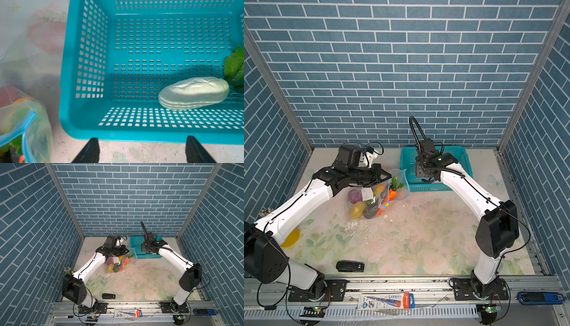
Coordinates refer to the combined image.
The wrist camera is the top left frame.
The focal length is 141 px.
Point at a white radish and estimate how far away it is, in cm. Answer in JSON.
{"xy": [194, 92], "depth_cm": 24.1}
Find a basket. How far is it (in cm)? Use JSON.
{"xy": [240, 136], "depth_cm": 17.2}
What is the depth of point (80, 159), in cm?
7.3
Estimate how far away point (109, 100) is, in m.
0.293
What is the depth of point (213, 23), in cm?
31.8
